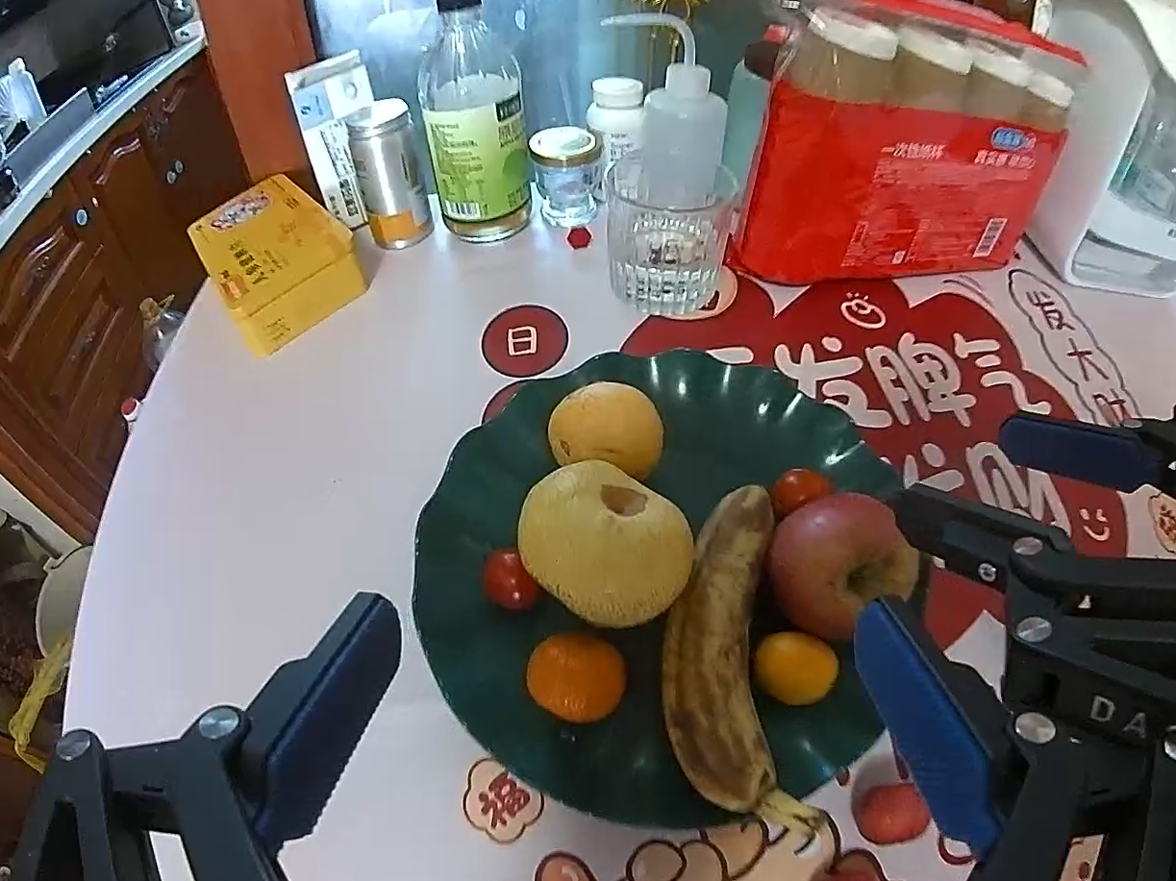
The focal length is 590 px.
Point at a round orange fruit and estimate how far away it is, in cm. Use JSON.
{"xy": [606, 429], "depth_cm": 26.9}
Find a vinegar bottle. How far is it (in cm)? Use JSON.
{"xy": [471, 125], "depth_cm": 34.9}
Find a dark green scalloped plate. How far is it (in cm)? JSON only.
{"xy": [471, 480], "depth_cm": 28.6}
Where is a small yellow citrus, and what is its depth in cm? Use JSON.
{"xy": [795, 668], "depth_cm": 22.5}
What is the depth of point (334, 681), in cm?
8.4
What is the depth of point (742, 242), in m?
0.394
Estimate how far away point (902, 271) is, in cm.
41.3
